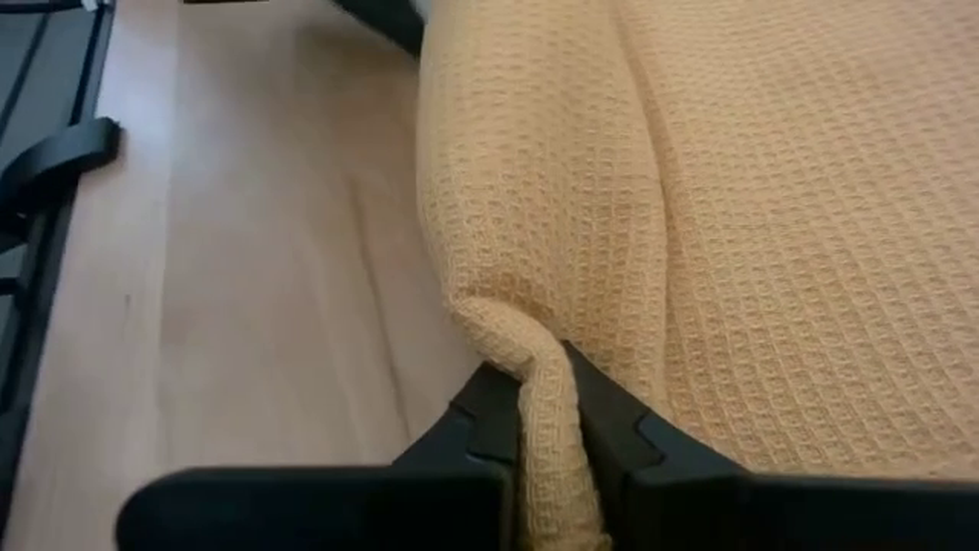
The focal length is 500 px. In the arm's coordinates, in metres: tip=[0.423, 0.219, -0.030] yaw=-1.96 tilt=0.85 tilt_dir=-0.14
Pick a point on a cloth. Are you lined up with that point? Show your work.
Cloth: at (543, 384)
Where the gripper would land if it went straight down: (539, 362)
Gap right in the picture ≈ 0.006 m
Gap up in the picture ≈ -0.012 m
Picture right, in the arm's axes = (cos(yaw), sin(yaw)) = (cos(-1.96), sin(-1.96)) = (-0.379, -0.925)
Picture up, in the arm's axes = (-sin(yaw), cos(yaw)) = (0.925, -0.379)
Move = gap right * picture right + gap up * picture up = 0.006 * (-0.379, -0.925) + (-0.012) * (0.925, -0.379) = (-0.013, -0.001) m
Goal = tip + move = (0.423, 0.219) + (-0.013, -0.001) = (0.410, 0.218) m
Length of the move = sqrt((-0.013)^2 + (-0.001)^2) = 0.013 m
Lined up (within 0.02 m)? 0.013 < 0.02, so yes
